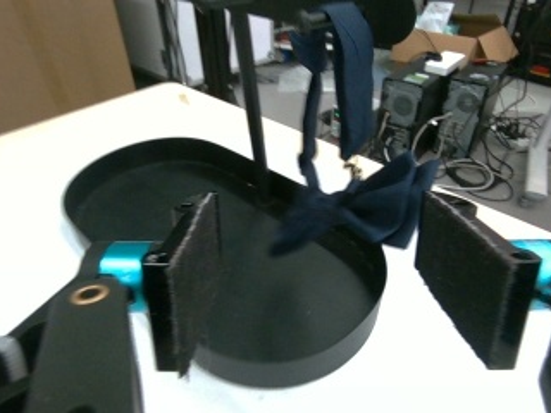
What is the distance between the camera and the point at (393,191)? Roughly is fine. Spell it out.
seventeen centimetres
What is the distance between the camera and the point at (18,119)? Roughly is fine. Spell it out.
one hundred sixty-six centimetres
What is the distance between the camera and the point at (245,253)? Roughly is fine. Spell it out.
thirty centimetres
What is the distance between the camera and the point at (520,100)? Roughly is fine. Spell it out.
two hundred eleven centimetres
